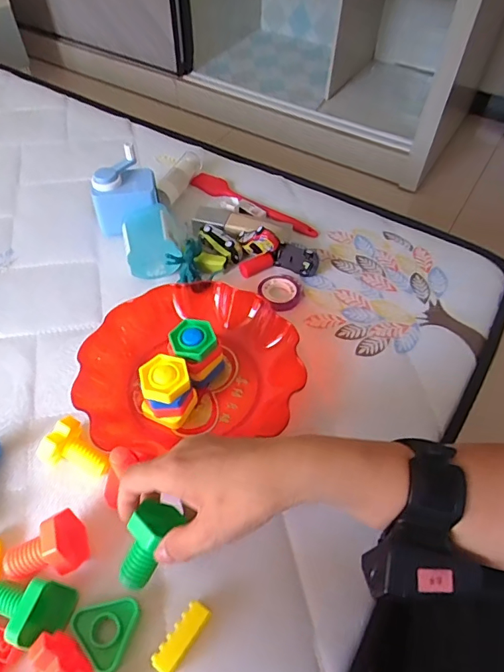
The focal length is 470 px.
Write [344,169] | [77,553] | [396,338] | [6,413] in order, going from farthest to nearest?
[344,169] > [396,338] > [6,413] > [77,553]

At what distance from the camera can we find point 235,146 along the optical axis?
5.037 feet

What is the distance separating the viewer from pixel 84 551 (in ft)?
1.211

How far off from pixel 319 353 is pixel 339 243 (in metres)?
0.182

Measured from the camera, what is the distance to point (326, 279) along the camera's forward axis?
1.823ft

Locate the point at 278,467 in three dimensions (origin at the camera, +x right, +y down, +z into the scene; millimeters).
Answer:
(16, 80, 284)

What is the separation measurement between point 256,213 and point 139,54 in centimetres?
115.0

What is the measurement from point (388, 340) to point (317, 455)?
0.241 meters

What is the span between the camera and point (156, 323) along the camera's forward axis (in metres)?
0.496

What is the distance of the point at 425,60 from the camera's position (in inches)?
54.90

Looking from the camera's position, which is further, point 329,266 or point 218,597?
point 329,266

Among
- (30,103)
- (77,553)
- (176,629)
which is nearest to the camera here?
(176,629)

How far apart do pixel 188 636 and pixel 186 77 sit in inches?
59.12

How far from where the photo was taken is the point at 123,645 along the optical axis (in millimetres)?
327

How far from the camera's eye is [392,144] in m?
1.274

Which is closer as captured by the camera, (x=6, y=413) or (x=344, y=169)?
(x=6, y=413)

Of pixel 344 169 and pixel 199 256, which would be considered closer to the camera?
pixel 199 256

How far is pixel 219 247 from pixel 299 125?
956 millimetres

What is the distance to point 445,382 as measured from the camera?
478 millimetres

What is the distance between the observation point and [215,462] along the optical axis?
289mm

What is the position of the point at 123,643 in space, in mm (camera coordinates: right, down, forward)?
(-90, 216, 328)

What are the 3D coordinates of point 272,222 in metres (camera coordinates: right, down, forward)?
(0.026, -0.142, 0.585)

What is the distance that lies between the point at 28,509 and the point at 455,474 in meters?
0.336
